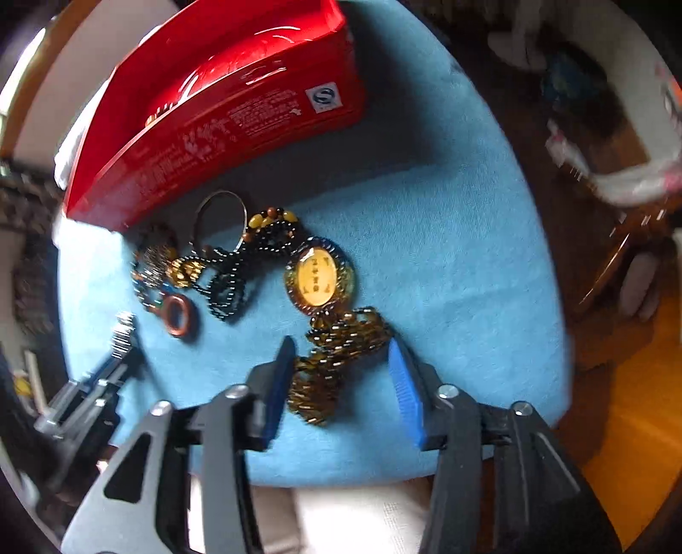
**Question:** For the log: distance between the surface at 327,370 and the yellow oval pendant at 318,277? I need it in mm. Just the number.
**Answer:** 45

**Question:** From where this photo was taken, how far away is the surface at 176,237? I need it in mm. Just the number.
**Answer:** 152

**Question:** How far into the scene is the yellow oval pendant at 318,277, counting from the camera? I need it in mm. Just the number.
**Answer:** 126

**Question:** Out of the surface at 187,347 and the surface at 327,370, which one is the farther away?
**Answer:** surface at 187,347

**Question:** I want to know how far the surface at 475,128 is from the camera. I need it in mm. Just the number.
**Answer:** 115

